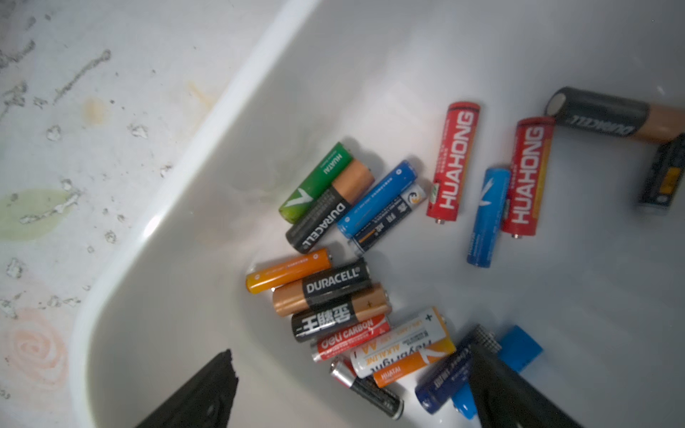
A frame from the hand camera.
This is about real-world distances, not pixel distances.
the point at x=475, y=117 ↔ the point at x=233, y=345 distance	157 millimeters
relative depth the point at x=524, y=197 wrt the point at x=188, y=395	37 millimeters
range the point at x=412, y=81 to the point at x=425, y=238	72 millimeters
